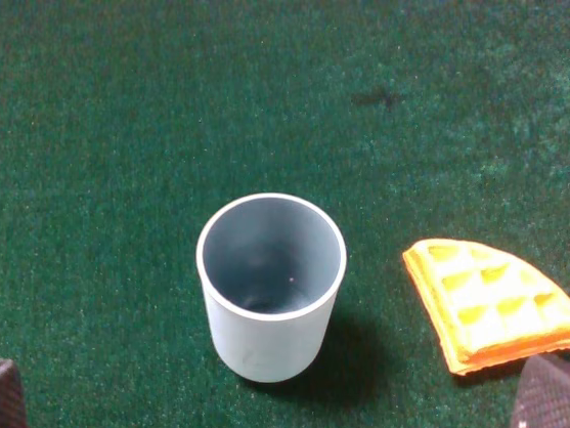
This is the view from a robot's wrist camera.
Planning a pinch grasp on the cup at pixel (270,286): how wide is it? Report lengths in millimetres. roughly 68 mm
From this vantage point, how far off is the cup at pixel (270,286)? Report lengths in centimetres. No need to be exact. roughly 38 cm
